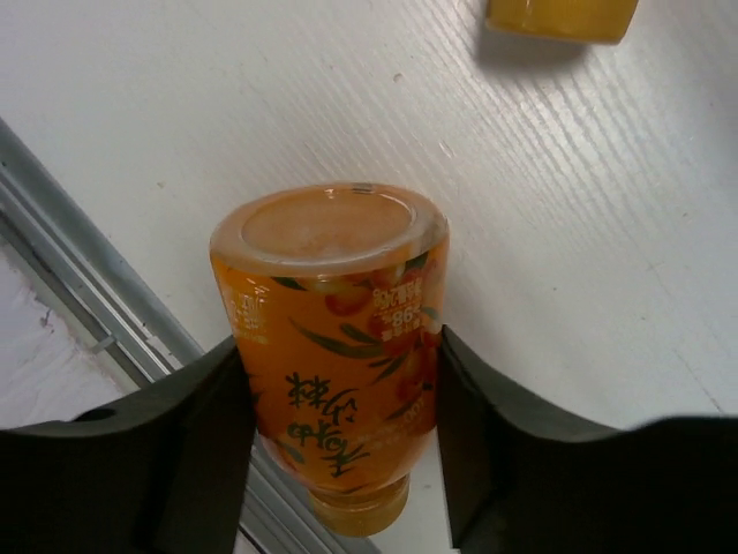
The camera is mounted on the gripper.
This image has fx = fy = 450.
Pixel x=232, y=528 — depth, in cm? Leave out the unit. 11.0
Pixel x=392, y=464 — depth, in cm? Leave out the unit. 12.6
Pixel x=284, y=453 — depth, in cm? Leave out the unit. 12.4
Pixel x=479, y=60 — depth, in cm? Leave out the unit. 15.2
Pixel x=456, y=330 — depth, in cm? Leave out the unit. 17.7
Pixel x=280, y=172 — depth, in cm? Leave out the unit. 17.2
